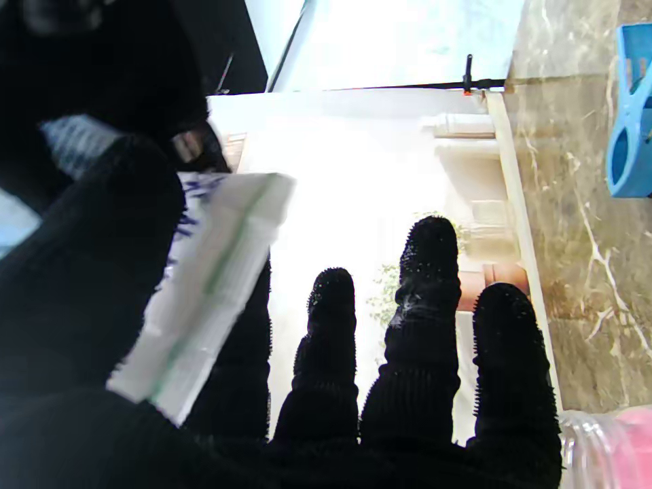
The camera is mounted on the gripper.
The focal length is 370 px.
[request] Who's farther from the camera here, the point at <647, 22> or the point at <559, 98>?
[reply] point at <559, 98>
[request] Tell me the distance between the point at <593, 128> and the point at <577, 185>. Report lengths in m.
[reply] 0.067
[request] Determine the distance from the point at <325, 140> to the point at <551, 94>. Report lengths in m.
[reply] 0.525
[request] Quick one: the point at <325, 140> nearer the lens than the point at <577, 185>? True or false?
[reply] false
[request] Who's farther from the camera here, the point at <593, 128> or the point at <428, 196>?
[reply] point at <428, 196>
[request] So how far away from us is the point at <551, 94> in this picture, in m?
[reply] 0.544
